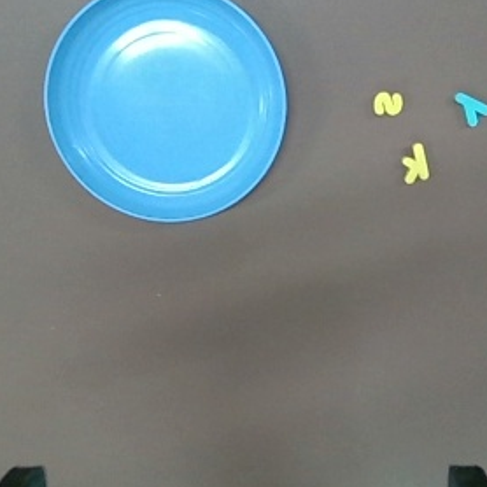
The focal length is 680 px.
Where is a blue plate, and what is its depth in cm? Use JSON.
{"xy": [165, 77], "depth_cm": 57.1}
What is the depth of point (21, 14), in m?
0.557
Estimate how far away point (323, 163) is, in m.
0.606
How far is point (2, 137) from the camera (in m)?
0.581
